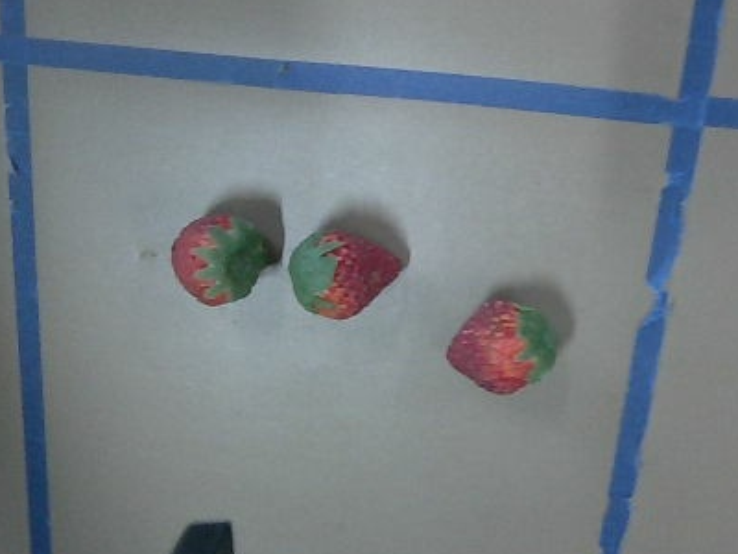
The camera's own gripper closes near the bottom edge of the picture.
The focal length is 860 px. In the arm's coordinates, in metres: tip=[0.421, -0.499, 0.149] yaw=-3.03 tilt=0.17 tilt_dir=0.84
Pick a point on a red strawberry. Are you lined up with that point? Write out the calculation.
Red strawberry: pixel (506, 346)
Spot straight below the gripper: (514, 317)
Offset right in the image ≈ -0.003 m
Offset up in the image ≈ -0.008 m
Image right, in the arm's axes = (cos(yaw), sin(yaw)) = (cos(-3.03), sin(-3.03)) = (-0.994, -0.111)
Image up, in the arm's axes = (-sin(yaw), cos(yaw)) = (0.111, -0.994)
Move = offset right × image right + offset up × image up = -0.003 × (-0.994, -0.111) + (-0.008) × (0.111, -0.994) = (0.002, 0.008) m
Goal = tip + move = (0.421, -0.499) + (0.002, 0.008) = (0.423, -0.491) m
Length of the move = √(0.002² + 0.008²) = 0.008 m
Lined up (within 0.02 m)? 0.008 < 0.02, so yes
